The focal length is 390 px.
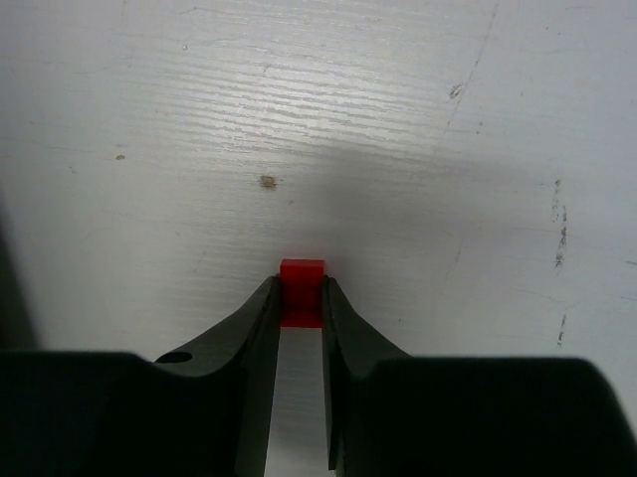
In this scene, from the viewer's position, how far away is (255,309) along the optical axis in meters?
0.109

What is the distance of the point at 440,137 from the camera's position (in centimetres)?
13.9

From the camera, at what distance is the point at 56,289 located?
0.154 meters

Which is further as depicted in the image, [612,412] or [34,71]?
[34,71]

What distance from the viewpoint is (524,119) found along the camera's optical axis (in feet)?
0.450

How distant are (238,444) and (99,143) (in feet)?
0.406

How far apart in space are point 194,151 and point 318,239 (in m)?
0.056

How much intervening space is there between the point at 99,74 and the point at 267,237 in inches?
3.29

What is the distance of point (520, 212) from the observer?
5.64 inches

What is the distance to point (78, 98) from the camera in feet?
0.458

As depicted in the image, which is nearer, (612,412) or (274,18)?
(612,412)

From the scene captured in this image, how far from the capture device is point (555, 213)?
14.3 centimetres

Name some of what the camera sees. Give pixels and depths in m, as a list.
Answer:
- white table (419,118): 0.138 m

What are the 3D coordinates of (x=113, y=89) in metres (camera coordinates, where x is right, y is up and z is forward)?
(-0.074, 0.056, 0.139)

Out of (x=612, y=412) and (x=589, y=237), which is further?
(x=589, y=237)

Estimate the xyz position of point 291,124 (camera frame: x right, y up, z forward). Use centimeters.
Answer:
(-1.0, 4.3, 13.9)

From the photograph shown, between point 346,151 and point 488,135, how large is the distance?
0.166ft

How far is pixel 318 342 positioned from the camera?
0.509 ft
